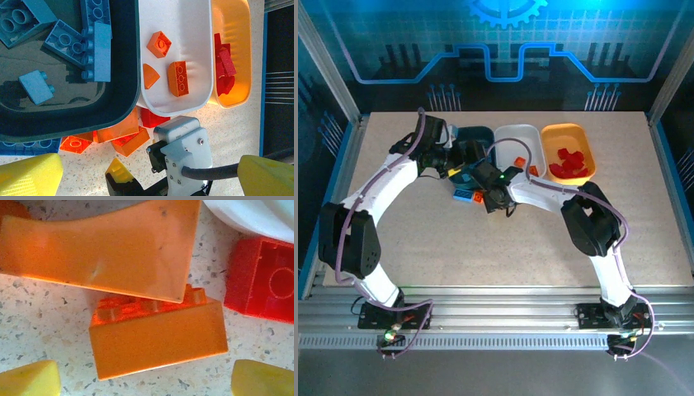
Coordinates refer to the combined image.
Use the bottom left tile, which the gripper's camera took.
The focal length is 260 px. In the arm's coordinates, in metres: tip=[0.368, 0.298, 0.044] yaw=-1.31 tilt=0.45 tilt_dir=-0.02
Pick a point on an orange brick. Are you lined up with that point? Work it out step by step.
Orange brick: pixel (157, 337)
Where the gripper would land: (145, 373)
Gap right in the image ≈ 0.005 m
Gap up in the image ≈ 0.013 m
Image right, in the arm's axes = (cos(yaw), sin(yaw)) = (cos(-1.31), sin(-1.31)) = (0.258, -0.966)
Image up, in the arm's axes = (-sin(yaw), cos(yaw)) = (0.966, 0.258)
Move = gap right × image right + gap up × image up = 0.005 × (0.258, -0.966) + 0.013 × (0.966, 0.258) = (0.014, -0.001) m
Goal = tip + move = (0.368, 0.298) + (0.014, -0.001) = (0.382, 0.297) m
Distance to move = √(0.014² + (-0.001)²) = 0.014 m
Lined up (within 0.02 m)? 0.014 < 0.02, so yes
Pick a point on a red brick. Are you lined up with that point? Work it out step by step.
Red brick: pixel (292, 283)
Where the gripper would land: (145, 373)
Gap right in the image ≈ 0.063 m
Gap up in the image ≈ 0.030 m
Image right, in the arm's axes = (cos(yaw), sin(yaw)) = (cos(-1.31), sin(-1.31)) = (0.258, -0.966)
Image up, in the arm's axes = (-sin(yaw), cos(yaw)) = (0.966, 0.258)
Move = gap right × image right + gap up × image up = 0.063 × (0.258, -0.966) + 0.030 × (0.966, 0.258) = (0.045, -0.053) m
Goal = tip + move = (0.368, 0.298) + (0.045, -0.053) = (0.413, 0.245) m
Distance to move = √(0.045² + (-0.053)²) = 0.070 m
Lined up (within 0.02 m)? 0.070 ≥ 0.02, so no
